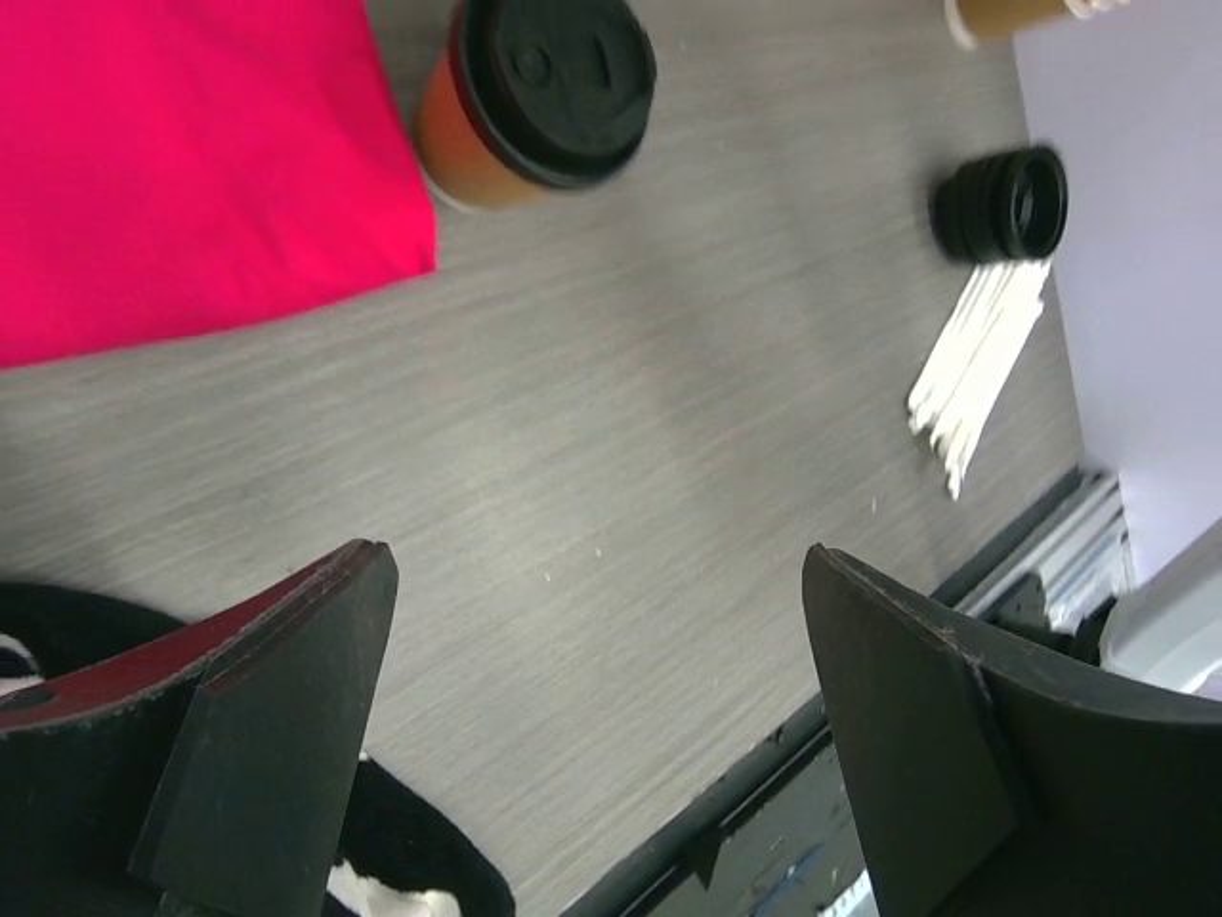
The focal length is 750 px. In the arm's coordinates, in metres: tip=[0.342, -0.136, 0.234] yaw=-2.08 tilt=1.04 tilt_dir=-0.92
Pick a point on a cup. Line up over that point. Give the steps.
Cup: at (537, 104)
Where the gripper would land: (318, 519)
Gap right in the image: about 0.051 m
Gap up in the image: about 0.158 m
Image right, in the arm's axes = (cos(yaw), sin(yaw)) = (cos(-2.08), sin(-2.08)) = (-0.487, -0.873)
Image up, in the arm's axes = (-sin(yaw), cos(yaw)) = (0.873, -0.487)
Move = gap right * image right + gap up * image up = 0.051 * (-0.487, -0.873) + 0.158 * (0.873, -0.487) = (0.113, -0.121) m
New position = tip + move = (0.342, -0.136) + (0.113, -0.121) = (0.455, -0.257) m
Length of the move = sqrt(0.113^2 + (-0.121)^2) = 0.166 m
Lined up before the move (within 0.02 m)? 0.166 >= 0.02, so no
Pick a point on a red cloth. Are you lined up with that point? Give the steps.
Red cloth: at (210, 172)
Where the gripper would land: (318, 519)
Gap right in the image: about -0.049 m
Gap up in the image: about 0.135 m
Image right, in the arm's axes = (cos(yaw), sin(yaw)) = (cos(-2.08), sin(-2.08)) = (-0.487, -0.873)
Image up, in the arm's axes = (-sin(yaw), cos(yaw)) = (0.873, -0.487)
Move = gap right * image right + gap up * image up = -0.049 * (-0.487, -0.873) + 0.135 * (0.873, -0.487) = (0.142, -0.023) m
New position = tip + move = (0.342, -0.136) + (0.142, -0.023) = (0.484, -0.159) m
Length of the move = sqrt(0.142^2 + (-0.023)^2) = 0.144 m
Lined up (within 0.02 m)? 0.144 >= 0.02, so no
